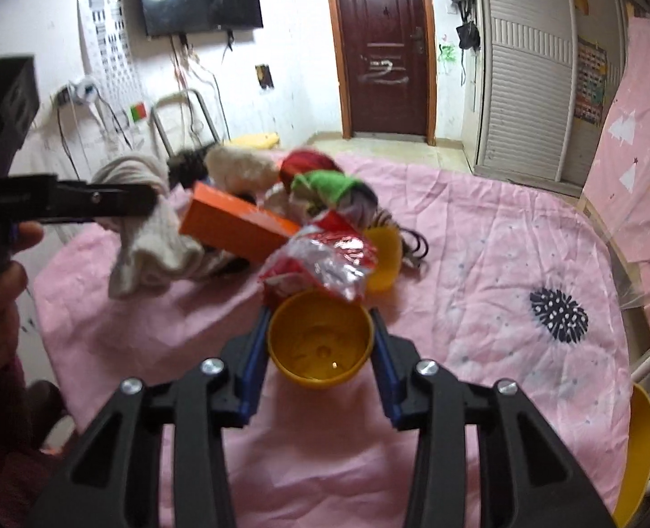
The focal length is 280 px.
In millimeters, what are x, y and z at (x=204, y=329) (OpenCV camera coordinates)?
(-74, 41, 157)

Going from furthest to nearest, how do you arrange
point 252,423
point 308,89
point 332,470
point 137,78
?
point 308,89
point 137,78
point 252,423
point 332,470

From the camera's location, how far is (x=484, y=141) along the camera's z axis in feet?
5.320

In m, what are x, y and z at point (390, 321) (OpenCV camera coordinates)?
(0.037, 0.033, 0.152)

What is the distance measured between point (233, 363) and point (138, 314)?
0.135 metres

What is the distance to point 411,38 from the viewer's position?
1739 millimetres

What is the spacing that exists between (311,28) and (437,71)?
3.945 ft

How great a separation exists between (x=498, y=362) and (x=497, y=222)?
0.448 ft

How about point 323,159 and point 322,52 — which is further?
point 322,52

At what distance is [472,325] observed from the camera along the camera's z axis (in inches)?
5.55

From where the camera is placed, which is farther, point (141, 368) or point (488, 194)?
point (488, 194)

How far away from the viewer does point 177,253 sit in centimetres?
11.6

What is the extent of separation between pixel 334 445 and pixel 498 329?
10.9 centimetres

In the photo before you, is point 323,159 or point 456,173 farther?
point 456,173

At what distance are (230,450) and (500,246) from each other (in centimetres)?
22.2

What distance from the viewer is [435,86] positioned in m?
1.932

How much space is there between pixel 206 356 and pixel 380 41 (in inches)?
106.50

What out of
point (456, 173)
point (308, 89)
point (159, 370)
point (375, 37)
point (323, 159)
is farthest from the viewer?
point (308, 89)

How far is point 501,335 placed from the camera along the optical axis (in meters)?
0.132

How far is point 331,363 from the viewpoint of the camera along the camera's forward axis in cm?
11.4

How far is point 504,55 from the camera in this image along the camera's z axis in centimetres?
113.0

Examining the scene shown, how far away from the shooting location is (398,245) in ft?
0.533

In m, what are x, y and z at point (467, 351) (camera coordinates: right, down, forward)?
(0.076, 0.048, 0.130)
